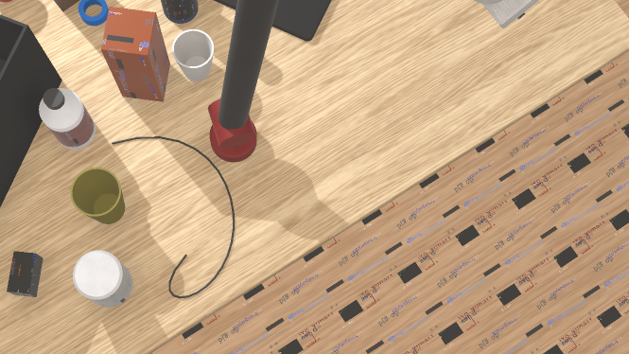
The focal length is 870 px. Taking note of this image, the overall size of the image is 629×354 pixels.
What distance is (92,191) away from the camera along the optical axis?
1377 millimetres

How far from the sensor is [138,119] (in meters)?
1.452

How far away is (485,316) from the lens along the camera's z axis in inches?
86.57

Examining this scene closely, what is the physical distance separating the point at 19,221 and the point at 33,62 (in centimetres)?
26.4

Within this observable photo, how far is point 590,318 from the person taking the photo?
2213 millimetres

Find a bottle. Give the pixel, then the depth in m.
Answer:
[67, 117], 1.317 m

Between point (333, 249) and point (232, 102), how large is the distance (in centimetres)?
105.1

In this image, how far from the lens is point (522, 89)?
1503 mm

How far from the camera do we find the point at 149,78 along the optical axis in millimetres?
1357

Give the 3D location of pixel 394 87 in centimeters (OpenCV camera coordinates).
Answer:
(13.6, -15.2, 149.1)

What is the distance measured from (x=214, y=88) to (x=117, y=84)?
0.541 feet

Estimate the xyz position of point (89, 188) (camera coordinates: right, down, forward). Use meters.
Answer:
(-0.356, 0.019, 1.362)

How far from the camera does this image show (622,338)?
7.232 feet

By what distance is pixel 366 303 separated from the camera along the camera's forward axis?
86.24 inches

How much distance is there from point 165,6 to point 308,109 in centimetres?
29.6
